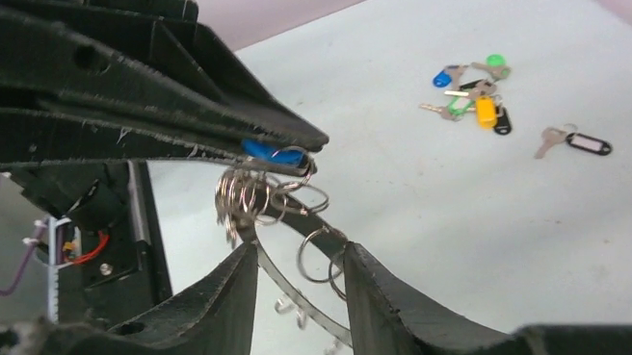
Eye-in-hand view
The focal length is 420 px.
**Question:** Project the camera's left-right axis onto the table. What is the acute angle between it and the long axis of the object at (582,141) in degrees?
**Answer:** 33 degrees.

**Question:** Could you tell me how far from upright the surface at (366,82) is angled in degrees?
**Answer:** 90 degrees.

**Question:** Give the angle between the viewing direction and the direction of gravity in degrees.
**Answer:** 36 degrees.

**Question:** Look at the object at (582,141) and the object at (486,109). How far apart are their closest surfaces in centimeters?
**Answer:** 8 centimeters.

